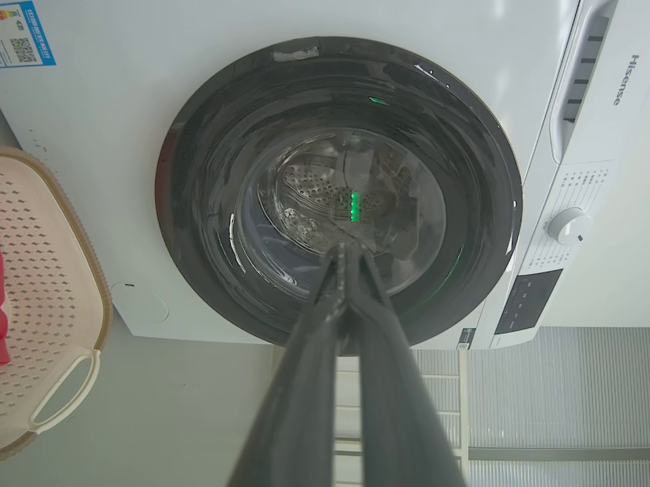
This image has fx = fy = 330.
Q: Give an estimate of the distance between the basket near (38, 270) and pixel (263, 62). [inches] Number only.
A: 17.4
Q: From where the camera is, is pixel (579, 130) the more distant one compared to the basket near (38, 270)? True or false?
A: false
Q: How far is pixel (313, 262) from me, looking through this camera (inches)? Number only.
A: 23.3
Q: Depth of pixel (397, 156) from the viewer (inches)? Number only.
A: 17.1
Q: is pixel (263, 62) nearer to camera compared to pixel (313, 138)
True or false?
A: true
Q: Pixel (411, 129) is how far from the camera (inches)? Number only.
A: 15.3
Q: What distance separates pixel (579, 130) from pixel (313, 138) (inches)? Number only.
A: 13.4
